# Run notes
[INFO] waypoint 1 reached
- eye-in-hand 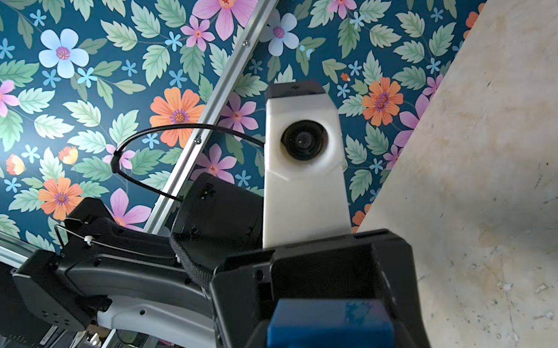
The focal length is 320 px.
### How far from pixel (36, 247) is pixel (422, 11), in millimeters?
924 mm

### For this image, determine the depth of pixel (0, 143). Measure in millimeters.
674 mm

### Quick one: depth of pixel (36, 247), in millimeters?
715 mm

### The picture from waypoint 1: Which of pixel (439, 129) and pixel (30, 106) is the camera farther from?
Pixel (30, 106)

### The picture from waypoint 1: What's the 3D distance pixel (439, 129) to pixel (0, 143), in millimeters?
820 mm

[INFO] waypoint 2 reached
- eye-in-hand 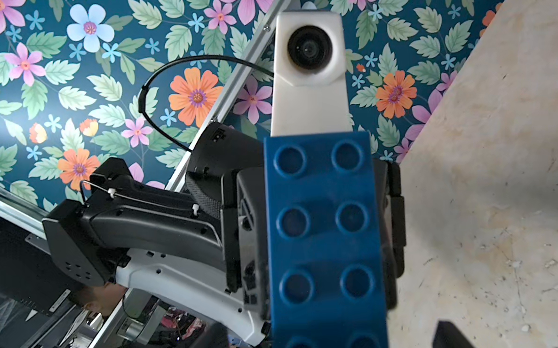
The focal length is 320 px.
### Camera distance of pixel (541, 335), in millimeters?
243 mm

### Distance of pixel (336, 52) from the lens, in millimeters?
133 mm

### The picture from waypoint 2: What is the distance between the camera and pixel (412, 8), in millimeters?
655 mm

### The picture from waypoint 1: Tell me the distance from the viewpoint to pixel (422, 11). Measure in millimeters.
644 mm

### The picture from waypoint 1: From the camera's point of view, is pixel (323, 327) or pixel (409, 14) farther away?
Pixel (409, 14)

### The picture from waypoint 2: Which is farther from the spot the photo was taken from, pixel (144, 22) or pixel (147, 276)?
Pixel (144, 22)

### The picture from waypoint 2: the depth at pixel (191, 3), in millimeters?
647 mm

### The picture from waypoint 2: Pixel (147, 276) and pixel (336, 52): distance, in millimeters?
349 mm

